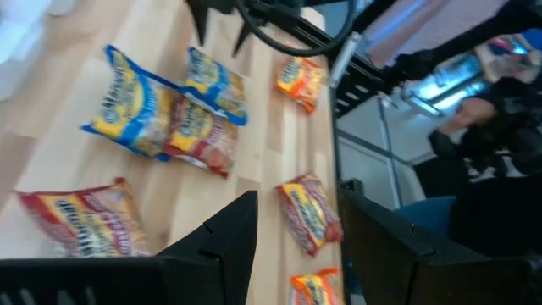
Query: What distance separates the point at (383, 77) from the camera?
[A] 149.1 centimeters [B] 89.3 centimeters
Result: B
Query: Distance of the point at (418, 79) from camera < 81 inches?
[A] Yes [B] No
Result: A
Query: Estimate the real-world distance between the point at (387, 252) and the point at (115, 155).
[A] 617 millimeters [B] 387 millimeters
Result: B
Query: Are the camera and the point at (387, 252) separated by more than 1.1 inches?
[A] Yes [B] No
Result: A
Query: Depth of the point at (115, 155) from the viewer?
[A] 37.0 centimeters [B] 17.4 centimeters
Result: A
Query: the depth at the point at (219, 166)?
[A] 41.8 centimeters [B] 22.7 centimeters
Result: A
